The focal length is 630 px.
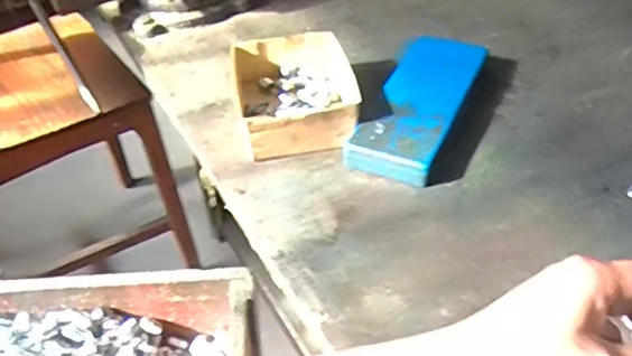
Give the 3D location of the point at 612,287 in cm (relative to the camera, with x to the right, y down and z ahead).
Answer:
(14.8, 5.5, 31.4)

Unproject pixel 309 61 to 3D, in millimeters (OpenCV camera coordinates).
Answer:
(-7, -141, 755)

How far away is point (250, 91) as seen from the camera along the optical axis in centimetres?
76.1

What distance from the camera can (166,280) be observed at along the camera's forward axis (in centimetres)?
63.0

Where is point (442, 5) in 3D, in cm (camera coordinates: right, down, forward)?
(19.0, -26.1, 94.7)

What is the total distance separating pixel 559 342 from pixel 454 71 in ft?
1.538

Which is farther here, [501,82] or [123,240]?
[123,240]

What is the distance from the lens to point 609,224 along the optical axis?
57.3cm

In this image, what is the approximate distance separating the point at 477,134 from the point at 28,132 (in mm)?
692

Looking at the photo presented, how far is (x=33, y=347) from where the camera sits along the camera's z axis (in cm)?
61.4

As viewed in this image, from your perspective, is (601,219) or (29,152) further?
(29,152)

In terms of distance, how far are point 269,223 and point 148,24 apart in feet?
1.411

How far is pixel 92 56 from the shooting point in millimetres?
1015

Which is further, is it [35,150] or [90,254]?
[90,254]

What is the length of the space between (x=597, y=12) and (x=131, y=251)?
0.892m

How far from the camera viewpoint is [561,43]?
0.813 metres

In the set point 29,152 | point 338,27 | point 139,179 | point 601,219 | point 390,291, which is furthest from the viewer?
point 139,179

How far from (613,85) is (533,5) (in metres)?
0.217

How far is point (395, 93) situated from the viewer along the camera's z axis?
0.690m

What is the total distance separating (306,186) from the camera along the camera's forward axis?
62.8 centimetres

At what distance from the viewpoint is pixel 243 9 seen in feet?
2.932

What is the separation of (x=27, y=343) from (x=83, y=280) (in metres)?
0.078

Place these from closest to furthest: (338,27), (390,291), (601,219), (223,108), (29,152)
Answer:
(390,291) < (601,219) < (223,108) < (338,27) < (29,152)
